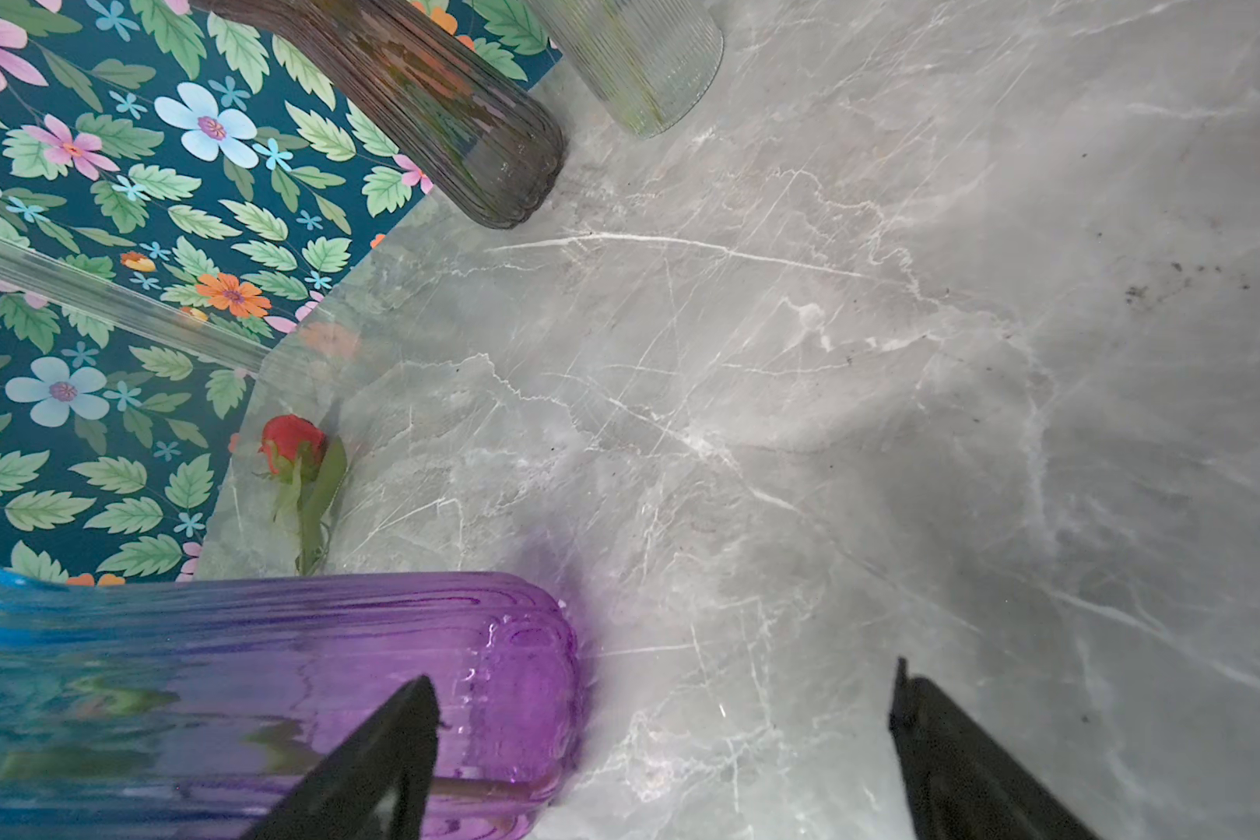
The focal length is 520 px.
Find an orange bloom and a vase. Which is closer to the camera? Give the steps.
Orange bloom: pixel (236, 296), depth ≈ 75.2 cm
Vase: pixel (459, 118), depth ≈ 36.4 cm
Compare the depths: 36.4 < 75.2
Answer: vase
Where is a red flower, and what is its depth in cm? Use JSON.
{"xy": [288, 436], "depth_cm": 49.5}
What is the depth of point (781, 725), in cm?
18.0
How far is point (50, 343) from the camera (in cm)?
67.6
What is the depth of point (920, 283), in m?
0.20
